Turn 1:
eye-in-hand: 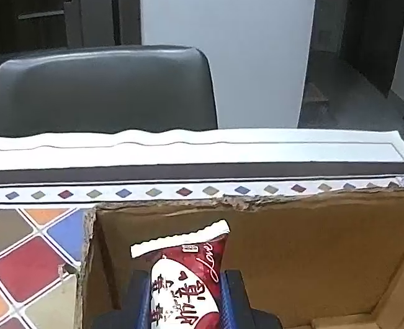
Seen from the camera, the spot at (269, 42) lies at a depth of 1.28 m.
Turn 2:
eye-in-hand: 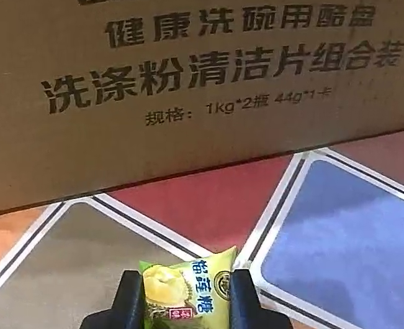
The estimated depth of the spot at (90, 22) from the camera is 0.09 m.
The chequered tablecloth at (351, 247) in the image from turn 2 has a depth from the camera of 0.14 m.
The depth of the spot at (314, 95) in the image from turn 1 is 1.90 m.
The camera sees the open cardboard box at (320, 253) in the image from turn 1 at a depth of 0.24 m.
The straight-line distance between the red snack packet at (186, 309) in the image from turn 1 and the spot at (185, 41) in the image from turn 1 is 1.24 m.
